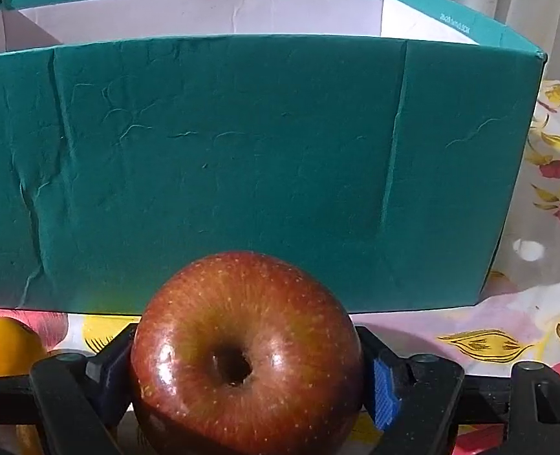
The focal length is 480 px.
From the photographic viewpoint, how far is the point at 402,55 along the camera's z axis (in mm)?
131

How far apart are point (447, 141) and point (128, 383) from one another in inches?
4.67

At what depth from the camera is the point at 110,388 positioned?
9.3cm

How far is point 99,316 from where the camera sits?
0.183m

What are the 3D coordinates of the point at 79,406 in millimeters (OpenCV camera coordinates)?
(-33, 31, 73)

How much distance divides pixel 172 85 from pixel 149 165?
0.090 ft

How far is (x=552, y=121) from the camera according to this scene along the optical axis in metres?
0.376

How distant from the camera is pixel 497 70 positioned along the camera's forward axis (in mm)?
136

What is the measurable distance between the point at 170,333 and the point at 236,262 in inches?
0.93

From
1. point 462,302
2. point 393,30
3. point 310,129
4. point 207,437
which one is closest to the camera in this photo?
point 207,437

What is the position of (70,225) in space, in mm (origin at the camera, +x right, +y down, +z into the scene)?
(-72, 0, 157)

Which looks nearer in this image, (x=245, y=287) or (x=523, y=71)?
(x=245, y=287)

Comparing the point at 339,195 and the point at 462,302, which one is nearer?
the point at 339,195

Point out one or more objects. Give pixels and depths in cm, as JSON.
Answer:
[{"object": "apple", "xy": [246, 360], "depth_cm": 10.6}]

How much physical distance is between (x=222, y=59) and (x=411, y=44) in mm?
55

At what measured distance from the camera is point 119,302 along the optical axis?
18.0cm

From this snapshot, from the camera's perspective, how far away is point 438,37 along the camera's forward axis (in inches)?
9.42

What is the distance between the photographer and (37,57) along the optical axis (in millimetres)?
121
